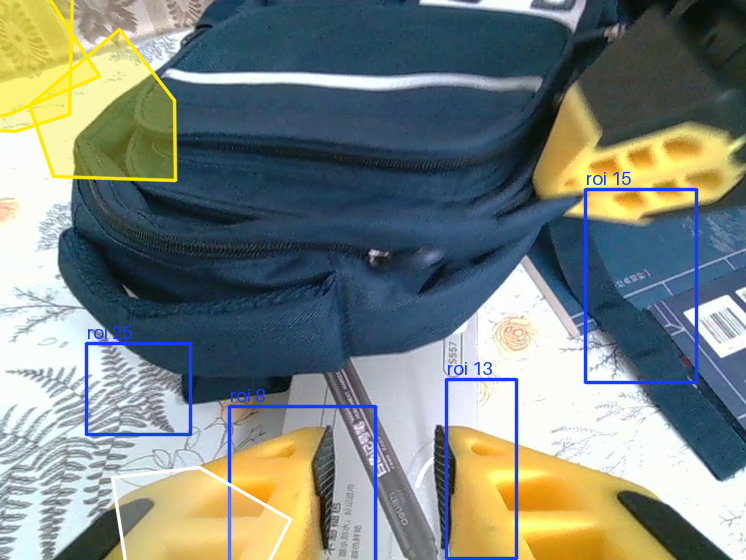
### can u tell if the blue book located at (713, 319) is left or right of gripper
To center on the blue book located at (713, 319), the arm must translate right.

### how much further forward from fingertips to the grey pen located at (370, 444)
To be level with the grey pen located at (370, 444), the gripper must still advance 9.2 cm.

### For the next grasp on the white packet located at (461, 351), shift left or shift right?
To reach the white packet located at (461, 351), the hand has to go right.

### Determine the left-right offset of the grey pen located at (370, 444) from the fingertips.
In the left-right direction, the grey pen located at (370, 444) is displaced from the claw by 0.5 cm left.

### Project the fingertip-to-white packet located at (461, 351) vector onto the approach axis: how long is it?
The approach-axis offset between the TCP and the white packet located at (461, 351) is 13.6 cm.

